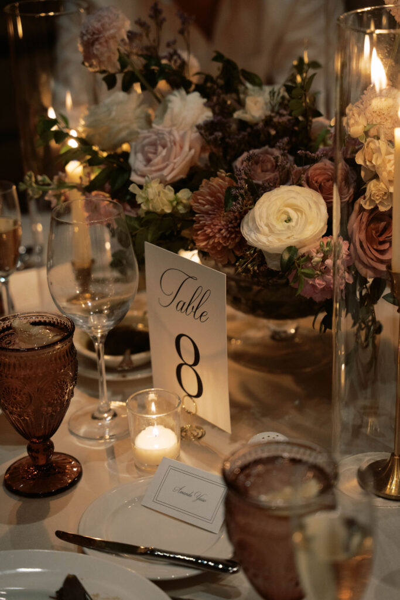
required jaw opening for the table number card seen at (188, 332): 0.075 m
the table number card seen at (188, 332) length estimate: 0.173 m
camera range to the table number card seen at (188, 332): 0.965 m
